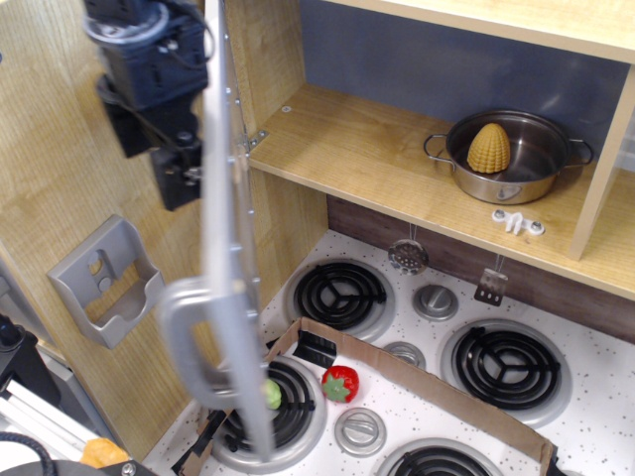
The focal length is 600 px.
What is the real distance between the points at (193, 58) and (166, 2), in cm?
3.7
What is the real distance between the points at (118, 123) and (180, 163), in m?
0.073
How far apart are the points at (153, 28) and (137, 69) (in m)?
0.024
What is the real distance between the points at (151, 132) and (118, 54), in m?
0.054
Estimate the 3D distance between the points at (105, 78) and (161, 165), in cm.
8.0
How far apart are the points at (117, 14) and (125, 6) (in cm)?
0.7
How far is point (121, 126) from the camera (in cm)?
37.3
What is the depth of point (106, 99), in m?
0.353
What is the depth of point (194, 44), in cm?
31.5
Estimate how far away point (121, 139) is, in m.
0.379
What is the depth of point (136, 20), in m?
0.283
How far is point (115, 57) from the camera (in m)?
0.302
